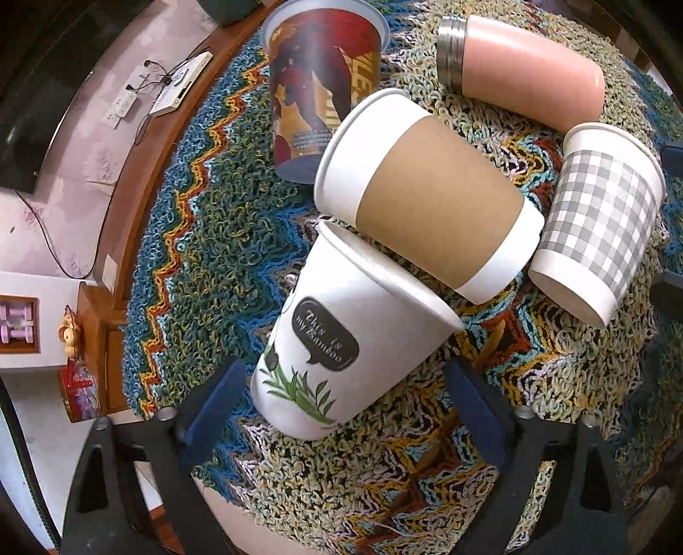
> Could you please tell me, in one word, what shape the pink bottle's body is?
Cylindrical
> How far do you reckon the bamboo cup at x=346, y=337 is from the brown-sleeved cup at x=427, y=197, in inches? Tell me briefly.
Around 2.2 inches, point to point.
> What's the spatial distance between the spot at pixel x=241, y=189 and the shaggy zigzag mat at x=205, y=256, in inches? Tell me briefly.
Around 2.4 inches, point to point.
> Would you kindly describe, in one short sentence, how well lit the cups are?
The cups are brightly and clearly lit.
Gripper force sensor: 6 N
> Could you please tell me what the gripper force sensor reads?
It reads 6 N.
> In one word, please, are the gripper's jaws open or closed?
Open
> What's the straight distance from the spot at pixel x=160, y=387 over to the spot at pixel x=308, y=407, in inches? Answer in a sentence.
My estimate is 8.2 inches.
